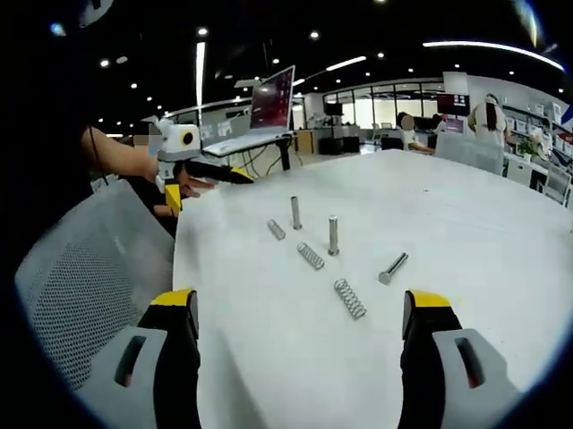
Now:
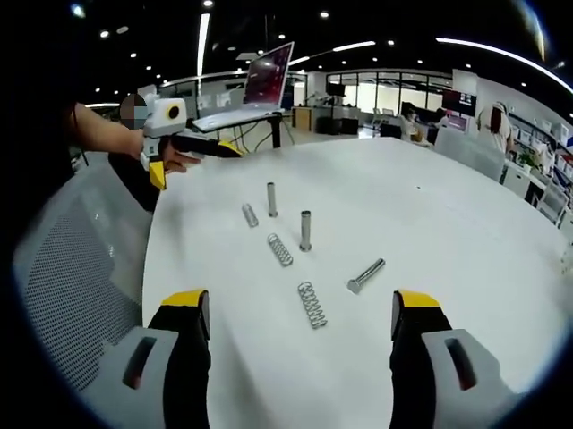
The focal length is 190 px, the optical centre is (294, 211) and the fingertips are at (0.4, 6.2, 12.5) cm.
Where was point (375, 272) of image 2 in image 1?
[400, 264]
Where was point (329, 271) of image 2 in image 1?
[359, 269]
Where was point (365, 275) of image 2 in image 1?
[393, 267]
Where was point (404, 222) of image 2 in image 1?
[418, 221]
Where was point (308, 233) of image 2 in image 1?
[335, 239]
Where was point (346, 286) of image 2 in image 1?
[377, 279]
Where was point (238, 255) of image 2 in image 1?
[270, 264]
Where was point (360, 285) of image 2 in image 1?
[390, 276]
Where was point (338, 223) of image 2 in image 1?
[360, 229]
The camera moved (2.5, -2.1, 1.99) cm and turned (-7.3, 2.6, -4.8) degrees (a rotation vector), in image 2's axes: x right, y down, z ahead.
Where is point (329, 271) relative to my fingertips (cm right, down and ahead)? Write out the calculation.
Match in image 1: (359, 269)
Lens distortion: too large to triangulate
Depth: about 21.4 cm
Right of the camera: about 4.2 cm
Down from the camera: about 7.0 cm
From the fingertips = (right, down, depth) - fingertips = (4.2, 7.0, 21.4) - (0.4, 6.2, 12.5) = (3.8, 0.8, 8.9) cm
Would closing now pinch that exact spot? no
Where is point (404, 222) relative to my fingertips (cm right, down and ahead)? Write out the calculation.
Match in image 1: (418, 221)
Lens distortion: too large to triangulate
Depth: about 29.1 cm
Right of the camera: about 19.1 cm
Down from the camera: about 1.8 cm
From the fingertips = (right, down, depth) - fingertips = (19.1, 1.8, 29.1) - (0.4, 6.2, 12.5) = (18.7, -4.4, 16.6) cm
Would closing now pinch that exact spot? no
